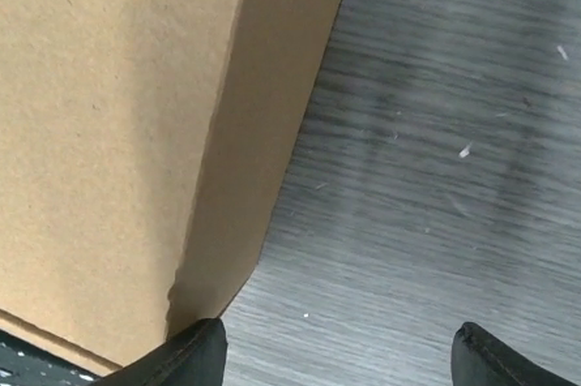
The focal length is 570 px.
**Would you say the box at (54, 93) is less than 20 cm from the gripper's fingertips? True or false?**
true

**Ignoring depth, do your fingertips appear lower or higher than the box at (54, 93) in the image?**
lower

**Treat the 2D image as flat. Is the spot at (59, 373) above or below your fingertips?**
below

